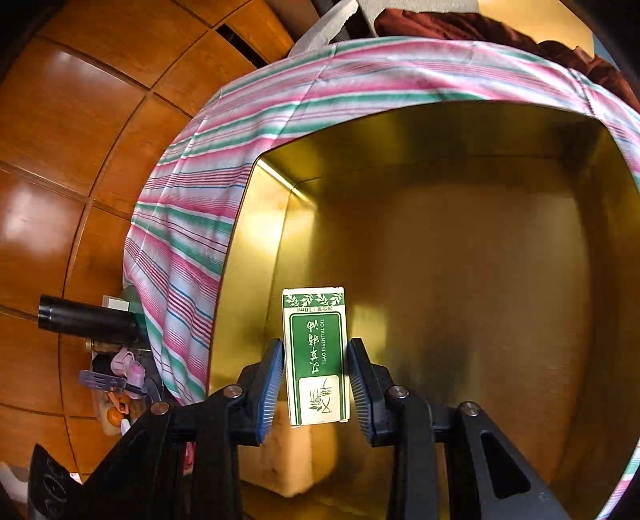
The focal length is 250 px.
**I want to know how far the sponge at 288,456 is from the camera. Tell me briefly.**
Around 0.127 m.

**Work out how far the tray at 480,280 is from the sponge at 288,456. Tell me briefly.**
About 0.162 m, straight-line.

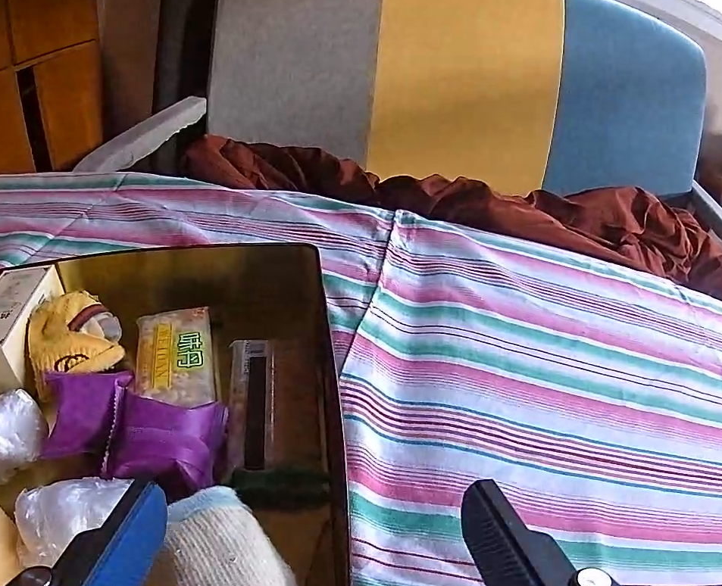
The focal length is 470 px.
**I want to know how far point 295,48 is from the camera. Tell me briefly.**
Around 0.908 m.

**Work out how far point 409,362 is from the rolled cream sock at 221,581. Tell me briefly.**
About 0.209 m, straight-line.

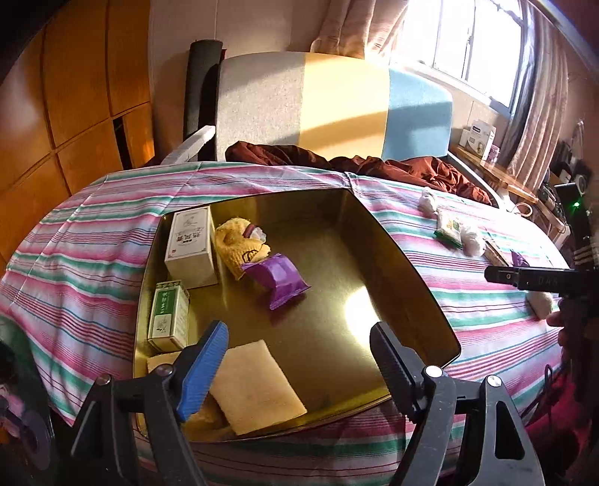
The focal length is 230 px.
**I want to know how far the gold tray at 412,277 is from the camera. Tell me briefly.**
Around 0.227 m.

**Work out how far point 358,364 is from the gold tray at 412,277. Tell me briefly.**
About 0.108 m, straight-line.

